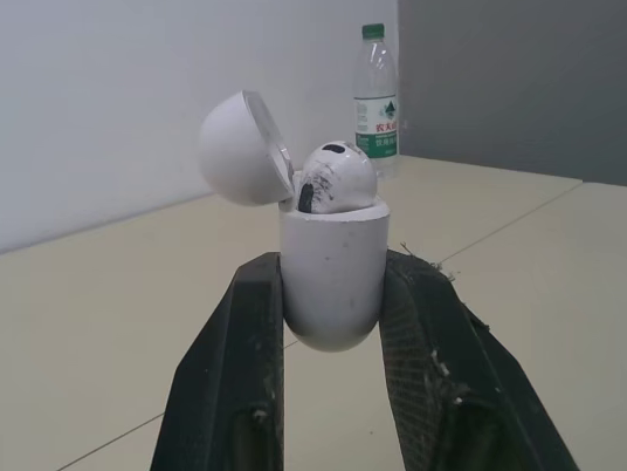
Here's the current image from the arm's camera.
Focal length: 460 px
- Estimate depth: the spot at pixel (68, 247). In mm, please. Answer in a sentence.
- From the viewpoint of this photo, the spot at pixel (68, 247) is 552 mm away.
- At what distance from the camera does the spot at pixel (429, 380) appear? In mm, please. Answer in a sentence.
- From the lens, the spot at pixel (429, 380) is about 65 mm away.
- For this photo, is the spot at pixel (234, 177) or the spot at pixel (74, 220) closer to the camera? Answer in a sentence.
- The spot at pixel (234, 177) and the spot at pixel (74, 220) differ in depth, and the closer of them is the spot at pixel (234, 177).
